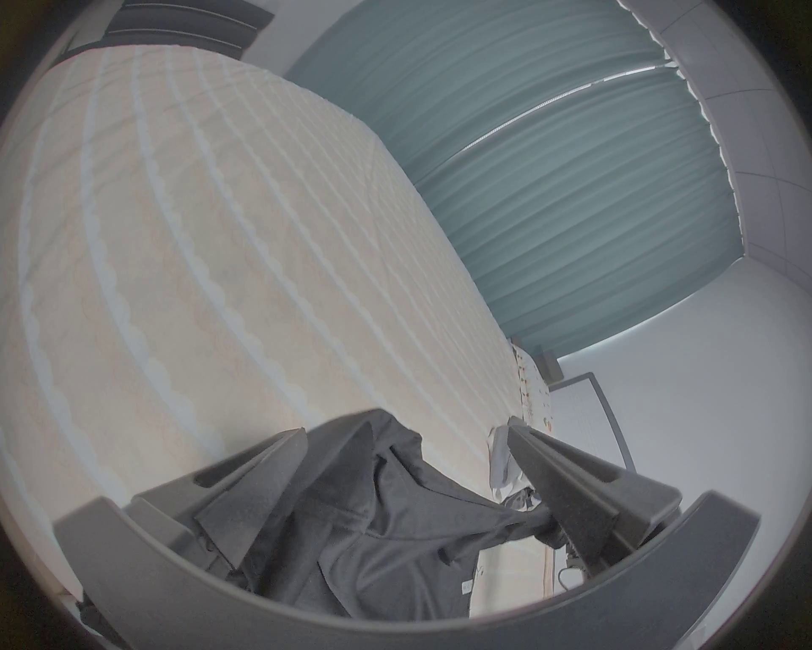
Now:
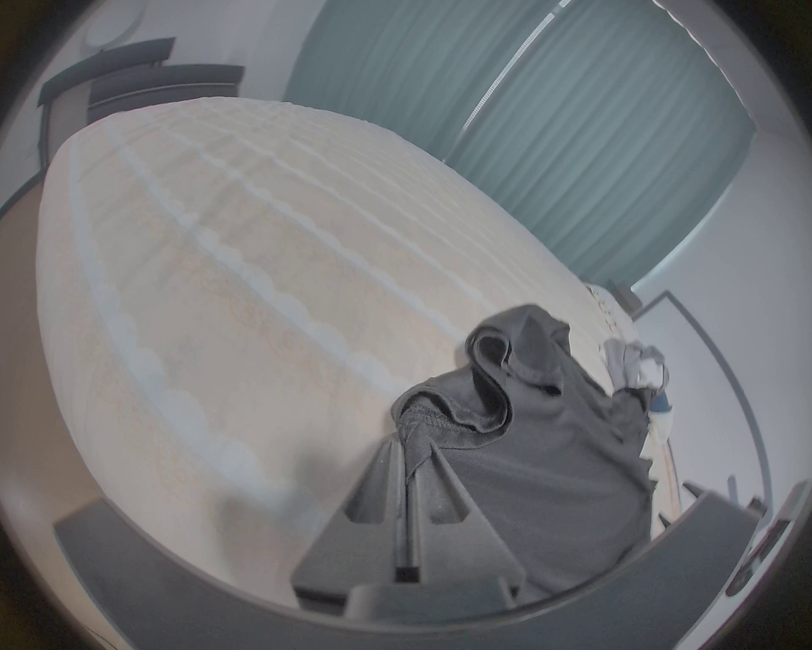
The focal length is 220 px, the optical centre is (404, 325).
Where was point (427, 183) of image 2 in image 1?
[354, 208]
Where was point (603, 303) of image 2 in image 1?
[523, 370]
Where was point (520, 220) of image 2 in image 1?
[471, 265]
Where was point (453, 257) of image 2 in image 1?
[294, 336]
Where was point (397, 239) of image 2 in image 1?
[213, 308]
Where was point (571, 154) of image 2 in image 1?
[543, 219]
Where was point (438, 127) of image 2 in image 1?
[426, 147]
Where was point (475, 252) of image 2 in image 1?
[346, 323]
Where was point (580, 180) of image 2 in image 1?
[542, 246]
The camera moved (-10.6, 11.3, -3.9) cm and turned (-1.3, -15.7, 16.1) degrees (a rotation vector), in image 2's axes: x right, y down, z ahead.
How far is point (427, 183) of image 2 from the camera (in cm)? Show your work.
Match in image 1: (354, 208)
Lens distortion: too large to triangulate
Depth by eye ≈ 46.6 cm
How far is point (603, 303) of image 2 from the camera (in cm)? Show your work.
Match in image 1: (523, 370)
Lens distortion: too large to triangulate
Depth by eye ≈ 95.9 cm
